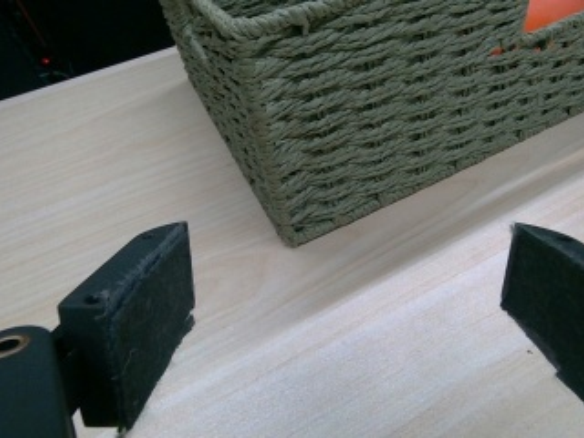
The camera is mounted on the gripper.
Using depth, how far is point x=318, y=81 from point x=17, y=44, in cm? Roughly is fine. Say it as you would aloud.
one hundred twenty-five centimetres
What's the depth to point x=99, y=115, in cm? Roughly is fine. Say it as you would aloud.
thirty-eight centimetres
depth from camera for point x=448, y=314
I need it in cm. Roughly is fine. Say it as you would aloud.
eighteen centimetres
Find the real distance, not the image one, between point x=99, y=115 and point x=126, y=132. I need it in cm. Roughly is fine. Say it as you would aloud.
five centimetres
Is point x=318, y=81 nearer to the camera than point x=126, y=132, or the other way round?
point x=318, y=81
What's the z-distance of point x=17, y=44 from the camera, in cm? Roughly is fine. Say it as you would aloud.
one hundred nine centimetres
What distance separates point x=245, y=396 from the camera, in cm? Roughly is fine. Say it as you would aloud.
seventeen centimetres
